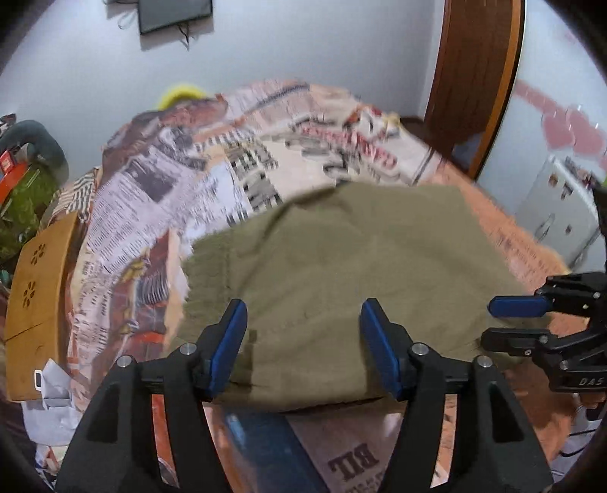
**Question:** how far between point (107,286) and point (340,413)
a. 11.4 centimeters b. 36.3 centimeters c. 20.3 centimeters d. 64.8 centimeters
**Answer:** b

**Question:** how far between point (130,274) and point (391,432)
a. 178.9 centimeters b. 382.8 centimeters c. 39.1 centimeters d. 83.6 centimeters
**Answer:** c

**Question:** how far between point (243,74) and point (273,158)
a. 857.0 centimeters b. 118.5 centimeters c. 443.2 centimeters d. 229.1 centimeters
**Answer:** b

**Question:** Let me know the depth of point (130,274).
a. 19.2 centimeters b. 12.5 centimeters c. 29.6 centimeters
**Answer:** c

**Question:** Out of point (340,413) and point (107,286), which one is the farther away?
a. point (340,413) b. point (107,286)
**Answer:** b

**Question:** Compare the depth of point (167,68) and point (391,432); which is closer to the camera?
a. point (167,68) b. point (391,432)
**Answer:** b

